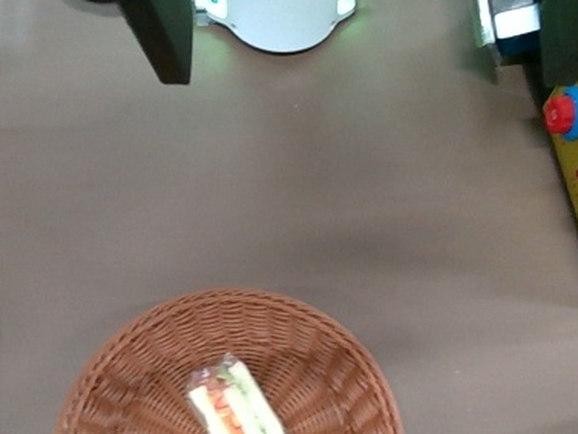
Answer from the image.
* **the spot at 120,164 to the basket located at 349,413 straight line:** 0.37m
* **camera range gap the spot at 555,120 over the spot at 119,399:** 0.14m
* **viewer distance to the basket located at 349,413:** 0.54m
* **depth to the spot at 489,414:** 0.56m
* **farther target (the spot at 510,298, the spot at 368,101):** the spot at 368,101
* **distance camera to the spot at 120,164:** 0.68m
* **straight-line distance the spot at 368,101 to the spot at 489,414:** 0.39m
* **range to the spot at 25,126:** 0.70m
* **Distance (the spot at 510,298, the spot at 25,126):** 0.57m
